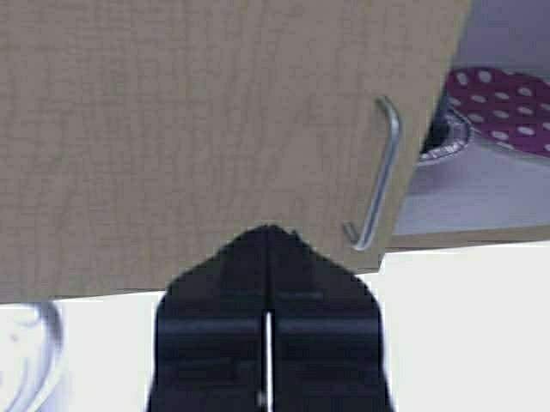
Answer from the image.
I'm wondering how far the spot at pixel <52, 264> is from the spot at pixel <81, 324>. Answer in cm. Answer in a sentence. Measured point to point, the spot at pixel <81, 324> and the spot at pixel <52, 264> are 42.3 centimeters apart.
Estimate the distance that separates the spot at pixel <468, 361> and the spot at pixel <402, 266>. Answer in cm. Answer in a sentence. The spot at pixel <468, 361> and the spot at pixel <402, 266> are 18.7 centimeters apart.
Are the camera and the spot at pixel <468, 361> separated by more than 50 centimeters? Yes.
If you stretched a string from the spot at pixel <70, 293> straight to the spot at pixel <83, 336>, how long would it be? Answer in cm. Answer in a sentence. From the spot at pixel <70, 293> to the spot at pixel <83, 336> it is 39.0 centimeters.
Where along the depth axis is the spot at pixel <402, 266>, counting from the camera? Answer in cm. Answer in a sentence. The image puts the spot at pixel <402, 266> at a depth of 88.7 centimeters.
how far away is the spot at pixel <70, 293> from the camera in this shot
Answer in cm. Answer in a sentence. The distance between the camera and the spot at pixel <70, 293> comes out to 35.2 centimeters.
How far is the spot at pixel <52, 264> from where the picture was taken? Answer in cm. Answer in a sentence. The spot at pixel <52, 264> has a depth from the camera of 33.3 centimeters.
